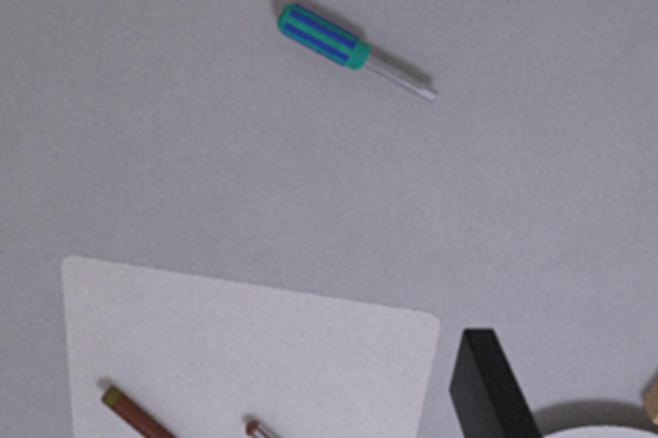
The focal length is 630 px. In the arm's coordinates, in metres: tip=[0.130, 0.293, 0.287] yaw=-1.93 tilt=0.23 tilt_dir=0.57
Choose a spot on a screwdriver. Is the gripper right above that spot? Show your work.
Screwdriver: at (343, 47)
Where the gripper would land: (331, 58)
Offset right in the picture ≈ 0.007 m
Offset up in the picture ≈ 0.008 m
Picture right, in the arm's axes = (cos(yaw), sin(yaw)) = (cos(-1.93), sin(-1.93)) = (-0.352, -0.936)
Picture up, in the arm's axes = (-sin(yaw), cos(yaw)) = (0.936, -0.352)
Move = offset right × picture right + offset up × picture up = 0.007 × (-0.352, -0.936) + 0.008 × (0.936, -0.352) = (0.005, -0.009) m
Target = tip + move = (0.130, 0.293) + (0.005, -0.009) = (0.135, 0.284) m
Length of the move = √(0.005² + (-0.009)²) = 0.010 m
Lined up (within 0.02 m)? 0.010 < 0.02, so yes
